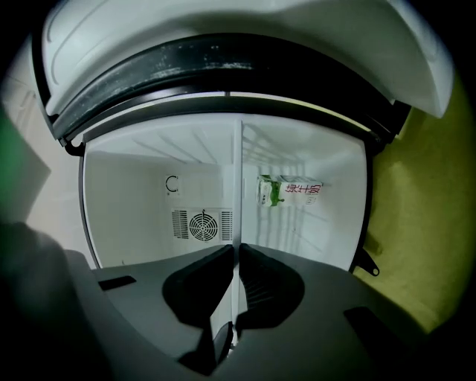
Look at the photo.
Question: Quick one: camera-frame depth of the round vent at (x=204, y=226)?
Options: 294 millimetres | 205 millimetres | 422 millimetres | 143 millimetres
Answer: 294 millimetres

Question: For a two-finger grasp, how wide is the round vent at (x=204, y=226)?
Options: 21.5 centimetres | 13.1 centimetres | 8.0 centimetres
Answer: 8.0 centimetres

